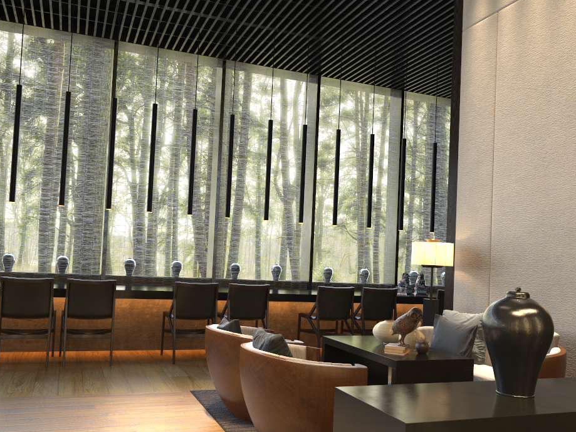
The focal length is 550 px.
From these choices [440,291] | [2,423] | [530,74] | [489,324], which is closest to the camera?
[489,324]

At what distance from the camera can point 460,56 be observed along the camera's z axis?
5.48 metres

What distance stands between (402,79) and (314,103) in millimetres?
1420

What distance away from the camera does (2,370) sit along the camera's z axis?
4.81m

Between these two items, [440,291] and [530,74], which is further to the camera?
[440,291]

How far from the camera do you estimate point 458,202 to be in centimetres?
533

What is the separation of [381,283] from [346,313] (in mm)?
2601

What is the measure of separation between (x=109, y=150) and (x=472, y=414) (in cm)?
515

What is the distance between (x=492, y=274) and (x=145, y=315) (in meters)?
3.74

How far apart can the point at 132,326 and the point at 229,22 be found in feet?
12.6

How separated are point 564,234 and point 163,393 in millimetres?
3289

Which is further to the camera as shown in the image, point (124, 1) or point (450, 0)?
point (124, 1)

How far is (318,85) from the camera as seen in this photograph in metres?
8.58

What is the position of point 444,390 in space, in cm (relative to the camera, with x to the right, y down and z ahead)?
(73, 81, 257)

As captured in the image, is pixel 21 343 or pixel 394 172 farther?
pixel 394 172

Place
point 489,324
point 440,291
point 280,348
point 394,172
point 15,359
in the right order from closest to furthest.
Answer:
1. point 489,324
2. point 280,348
3. point 15,359
4. point 440,291
5. point 394,172

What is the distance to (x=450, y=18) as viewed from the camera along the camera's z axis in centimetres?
653

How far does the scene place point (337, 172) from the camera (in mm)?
7286

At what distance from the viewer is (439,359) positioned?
3.43m

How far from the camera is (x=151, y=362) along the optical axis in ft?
18.1

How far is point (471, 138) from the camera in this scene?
5.24m

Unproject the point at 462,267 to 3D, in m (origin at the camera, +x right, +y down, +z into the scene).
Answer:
(1.63, 0.48, 5.19)

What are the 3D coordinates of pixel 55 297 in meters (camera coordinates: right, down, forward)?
(-2.51, 0.88, 5.91)
